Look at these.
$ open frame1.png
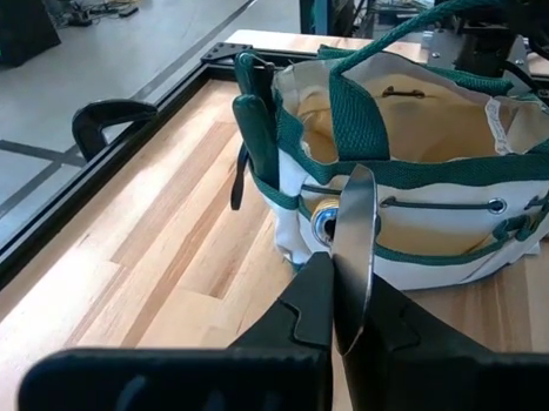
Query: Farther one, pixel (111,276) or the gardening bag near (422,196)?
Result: Pixel (111,276).
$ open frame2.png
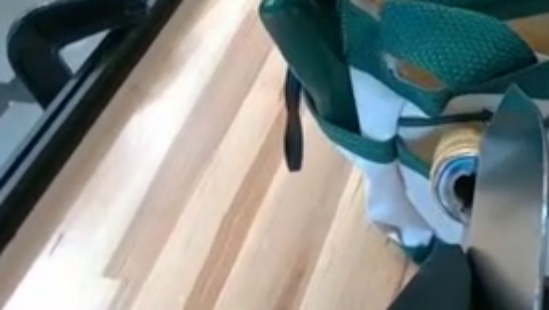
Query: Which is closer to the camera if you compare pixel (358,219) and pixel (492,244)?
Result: Pixel (492,244).
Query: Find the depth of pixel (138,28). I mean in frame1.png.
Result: 321.0 cm.
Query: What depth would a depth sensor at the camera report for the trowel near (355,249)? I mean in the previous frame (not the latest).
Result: 9.0 cm.
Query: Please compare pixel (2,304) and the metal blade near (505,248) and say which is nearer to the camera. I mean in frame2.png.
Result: The metal blade near (505,248).
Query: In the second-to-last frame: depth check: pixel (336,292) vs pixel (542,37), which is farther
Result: Pixel (542,37).
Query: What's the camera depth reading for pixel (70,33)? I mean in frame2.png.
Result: 47.6 cm.
